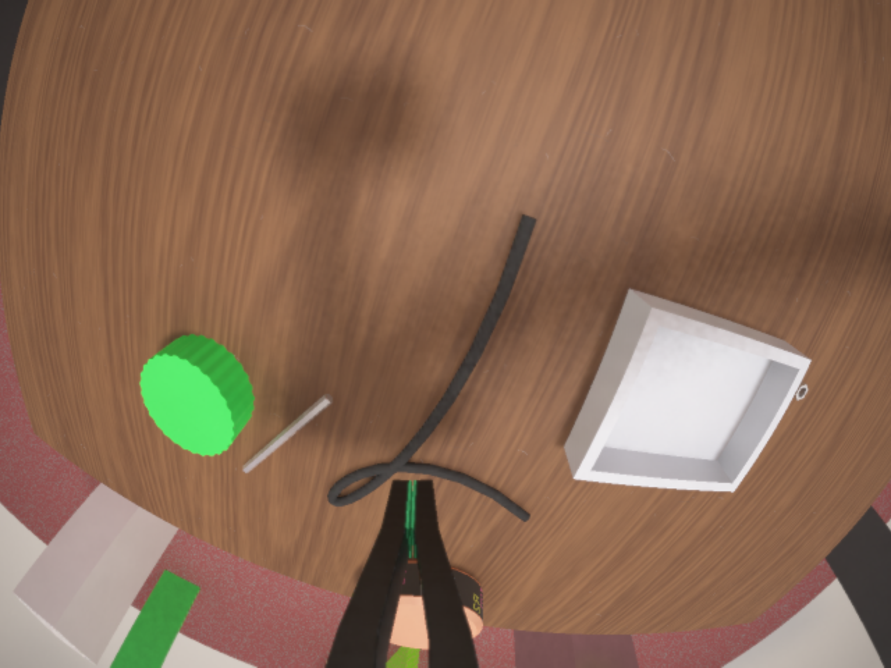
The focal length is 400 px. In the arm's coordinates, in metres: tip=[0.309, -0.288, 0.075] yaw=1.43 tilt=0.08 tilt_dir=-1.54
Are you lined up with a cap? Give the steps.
Cap: pixel (198, 394)
Where the gripper would land: (422, 437)
Offset right in the image ~ -0.103 m
Offset up in the image ~ 0.029 m
Image right, in the arm's axes = (cos(yaw), sin(yaw)) = (cos(1.43), sin(1.43)) = (0.140, 0.990)
Image up, in the arm's axes = (-sin(yaw), cos(yaw)) = (-0.990, 0.140)
Move = offset right * image right + offset up * image up = -0.103 * (0.140, 0.990) + 0.029 * (-0.990, 0.140) = (-0.043, -0.098) m
Goal = tip + move = (0.309, -0.288) + (-0.043, -0.098) = (0.266, -0.386) m
Distance to move = sqrt((-0.043)**2 + (-0.098)**2) = 0.107 m
Lined up (within 0.02 m)? 0.107 >= 0.02, so no
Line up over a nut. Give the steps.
Nut: pixel (801, 391)
Where the gripper would land: (422, 437)
Offset right in the image ~ 0.222 m
Offset up in the image ~ 0.016 m
Image right, in the arm's axes = (cos(yaw), sin(yaw)) = (cos(1.43), sin(1.43)) = (0.140, 0.990)
Image up, in the arm's axes = (-sin(yaw), cos(yaw)) = (-0.990, 0.140)
Move = offset right * image right + offset up * image up = 0.222 * (0.140, 0.990) + 0.016 * (-0.990, 0.140) = (0.015, 0.222) m
Goal = tip + move = (0.309, -0.288) + (0.015, 0.222) = (0.324, -0.066) m
Distance to move = sqrt(0.015**2 + 0.222**2) = 0.223 m
Lined up already (within 0.02 m)? 0.223 >= 0.02, so no
